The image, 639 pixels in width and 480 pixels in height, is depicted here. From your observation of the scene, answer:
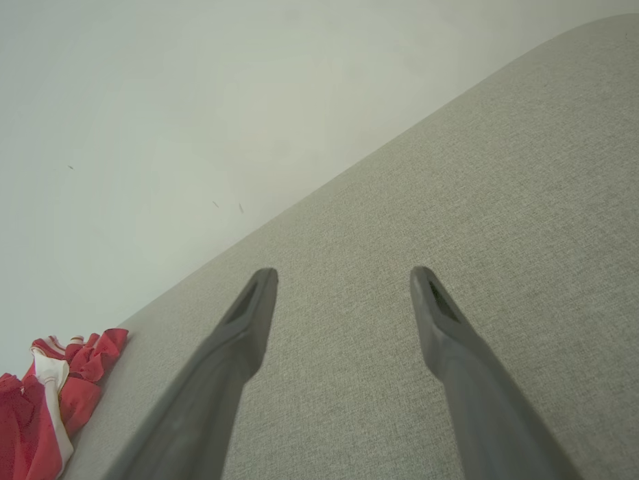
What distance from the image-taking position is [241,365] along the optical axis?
0.09 m

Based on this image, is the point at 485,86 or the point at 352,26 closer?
the point at 485,86

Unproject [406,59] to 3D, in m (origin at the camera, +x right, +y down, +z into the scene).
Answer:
(0.139, -0.286, 0.546)

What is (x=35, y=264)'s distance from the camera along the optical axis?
77.2 centimetres

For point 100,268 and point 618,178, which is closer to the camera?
point 618,178

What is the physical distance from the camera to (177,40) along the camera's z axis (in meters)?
0.55

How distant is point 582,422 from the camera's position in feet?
0.41

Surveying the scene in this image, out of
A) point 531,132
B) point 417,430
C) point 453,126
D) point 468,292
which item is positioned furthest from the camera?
point 453,126

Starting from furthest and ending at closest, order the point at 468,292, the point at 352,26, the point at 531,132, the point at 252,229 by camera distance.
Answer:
the point at 252,229 → the point at 352,26 → the point at 531,132 → the point at 468,292

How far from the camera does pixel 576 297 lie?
6.35 inches

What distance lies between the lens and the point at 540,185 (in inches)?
8.96

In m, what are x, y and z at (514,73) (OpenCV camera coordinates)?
(0.231, -0.197, 0.391)

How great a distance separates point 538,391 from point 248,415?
20.2cm

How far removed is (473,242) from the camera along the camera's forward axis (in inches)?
9.01

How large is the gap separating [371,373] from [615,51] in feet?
1.21

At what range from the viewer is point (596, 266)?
0.540ft

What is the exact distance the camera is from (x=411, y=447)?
16.4cm

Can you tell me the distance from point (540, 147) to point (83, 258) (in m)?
0.85

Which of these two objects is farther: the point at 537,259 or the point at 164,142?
the point at 164,142

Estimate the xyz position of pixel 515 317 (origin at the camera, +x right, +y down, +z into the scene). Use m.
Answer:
(0.109, 0.043, 0.175)

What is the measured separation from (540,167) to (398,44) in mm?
391

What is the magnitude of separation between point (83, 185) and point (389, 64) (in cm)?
58.9

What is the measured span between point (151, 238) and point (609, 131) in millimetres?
746
